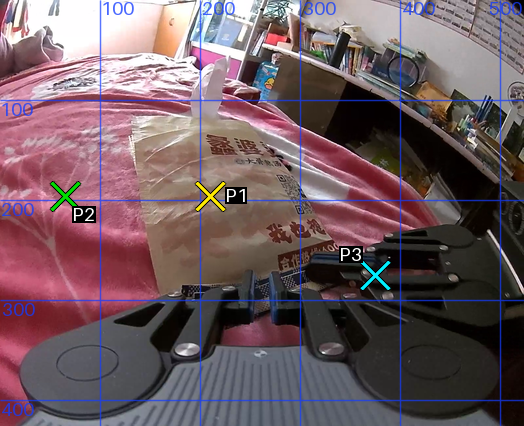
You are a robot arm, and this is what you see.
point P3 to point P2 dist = 249mm
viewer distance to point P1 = 188mm
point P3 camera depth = 154mm
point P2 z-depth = 157mm
